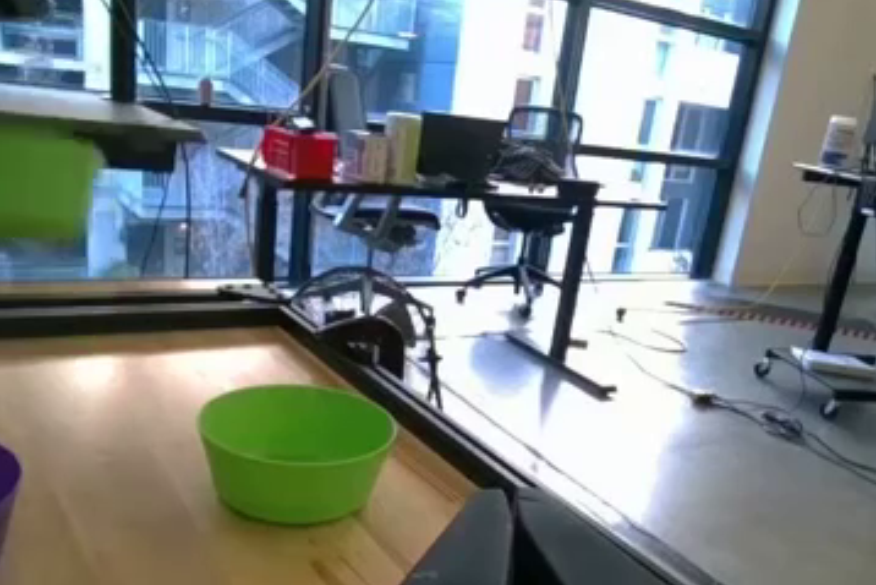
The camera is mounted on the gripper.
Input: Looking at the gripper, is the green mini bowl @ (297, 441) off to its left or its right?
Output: left
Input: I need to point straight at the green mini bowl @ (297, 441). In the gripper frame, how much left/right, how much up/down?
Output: left 0.106 m, down 0.163 m
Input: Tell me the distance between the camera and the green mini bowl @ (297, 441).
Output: approximately 0.526 m
